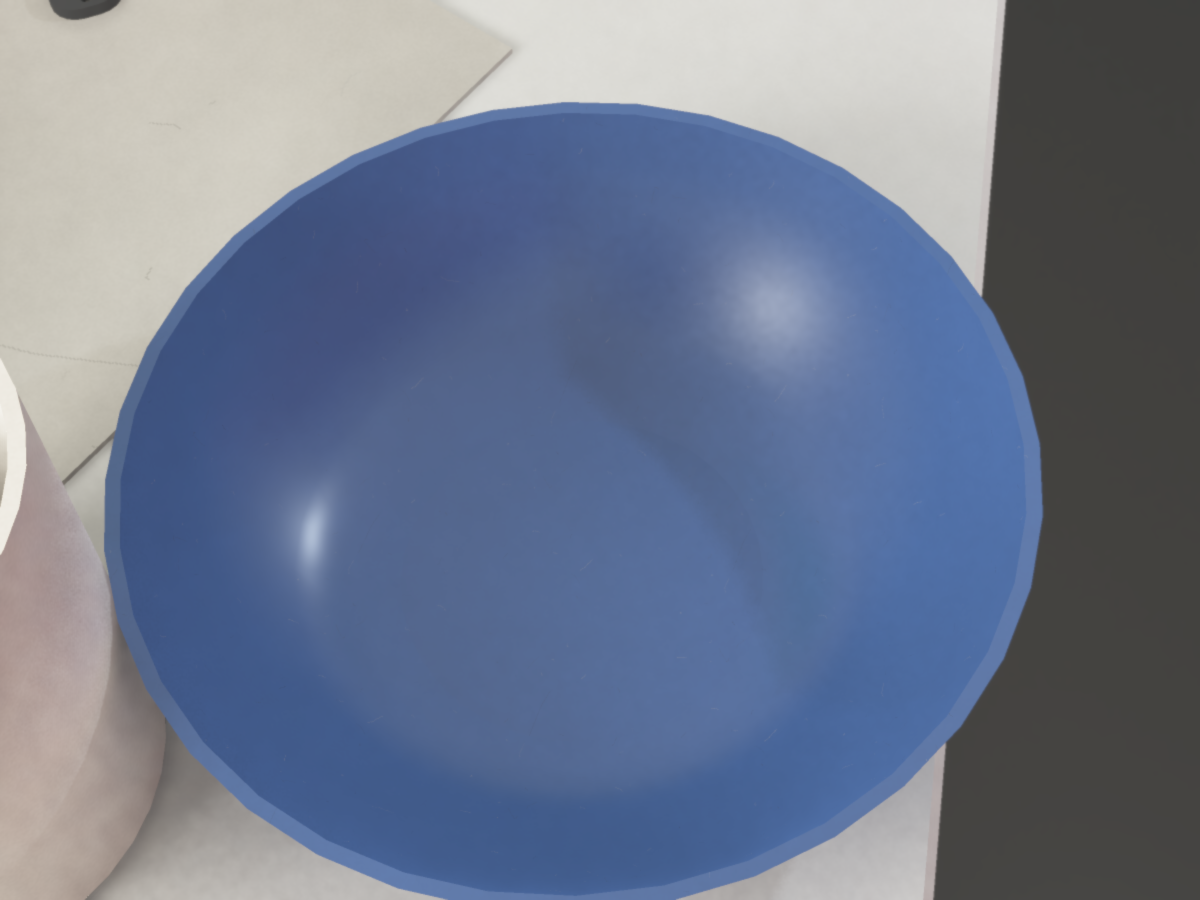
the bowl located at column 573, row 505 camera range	18.2 inches
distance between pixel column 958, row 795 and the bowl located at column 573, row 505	25.5 inches
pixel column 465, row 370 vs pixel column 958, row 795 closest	Pixel column 465, row 370
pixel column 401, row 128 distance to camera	20.5 inches
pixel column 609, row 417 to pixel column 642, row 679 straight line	2.5 inches
